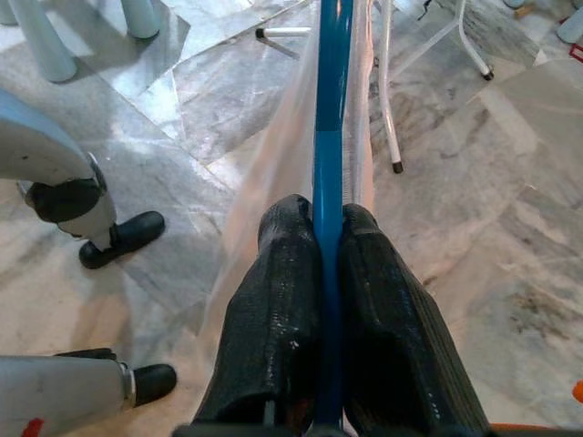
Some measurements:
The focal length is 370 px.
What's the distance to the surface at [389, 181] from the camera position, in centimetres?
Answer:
106.4 centimetres
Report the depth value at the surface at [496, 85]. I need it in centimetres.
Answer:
129.0 centimetres
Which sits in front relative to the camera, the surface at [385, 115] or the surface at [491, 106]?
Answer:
The surface at [385, 115]
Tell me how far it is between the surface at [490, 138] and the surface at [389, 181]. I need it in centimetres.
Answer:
41.8 centimetres
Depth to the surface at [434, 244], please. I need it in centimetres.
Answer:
101.8 centimetres
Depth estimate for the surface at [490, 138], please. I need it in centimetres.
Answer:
119.5 centimetres
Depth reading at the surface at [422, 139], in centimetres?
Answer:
114.2 centimetres
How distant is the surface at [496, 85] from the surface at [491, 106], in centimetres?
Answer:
10.2 centimetres
